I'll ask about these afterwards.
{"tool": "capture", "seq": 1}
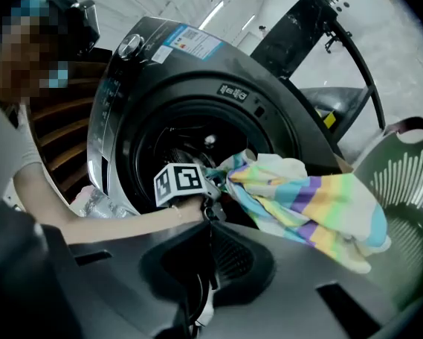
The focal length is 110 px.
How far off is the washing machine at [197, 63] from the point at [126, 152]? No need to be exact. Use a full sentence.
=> The real-world distance between the point at [126, 152] and the washing machine at [197, 63] is approximately 260 mm.
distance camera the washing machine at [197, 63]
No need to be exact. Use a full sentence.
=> In this image, the depth of the washing machine at [197, 63] is roughly 157 mm.
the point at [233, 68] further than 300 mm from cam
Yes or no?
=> no
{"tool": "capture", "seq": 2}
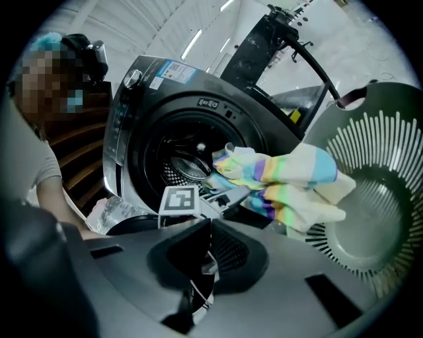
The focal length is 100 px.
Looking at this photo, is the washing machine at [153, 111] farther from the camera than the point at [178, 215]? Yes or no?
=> yes
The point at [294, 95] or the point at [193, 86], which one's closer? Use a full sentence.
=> For the point at [193, 86] versus the point at [294, 95], closer to the camera is the point at [193, 86].
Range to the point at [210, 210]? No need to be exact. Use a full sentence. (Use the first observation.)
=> The point at [210, 210] is at a depth of 230 mm.
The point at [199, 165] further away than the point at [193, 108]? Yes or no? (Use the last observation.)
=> yes
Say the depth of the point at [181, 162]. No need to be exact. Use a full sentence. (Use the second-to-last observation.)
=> The camera sees the point at [181, 162] at a depth of 734 mm.
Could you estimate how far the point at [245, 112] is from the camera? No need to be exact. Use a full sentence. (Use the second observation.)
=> The camera is separated from the point at [245, 112] by 259 mm.
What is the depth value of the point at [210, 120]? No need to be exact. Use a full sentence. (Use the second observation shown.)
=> The camera sees the point at [210, 120] at a depth of 269 mm.
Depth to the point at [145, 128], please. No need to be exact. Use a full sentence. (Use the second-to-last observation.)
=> Relative to the camera, the point at [145, 128] sits at a depth of 225 mm.
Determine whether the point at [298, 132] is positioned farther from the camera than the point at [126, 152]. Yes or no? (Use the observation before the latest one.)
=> no
